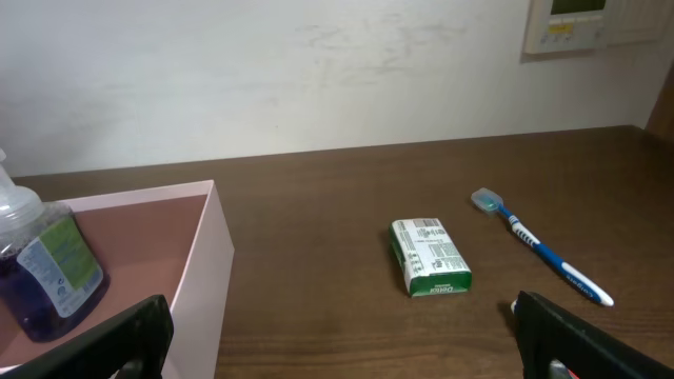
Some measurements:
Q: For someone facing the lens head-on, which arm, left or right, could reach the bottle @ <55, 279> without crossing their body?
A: right
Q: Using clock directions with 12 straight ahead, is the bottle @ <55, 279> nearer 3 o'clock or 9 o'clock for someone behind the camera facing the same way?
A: 9 o'clock
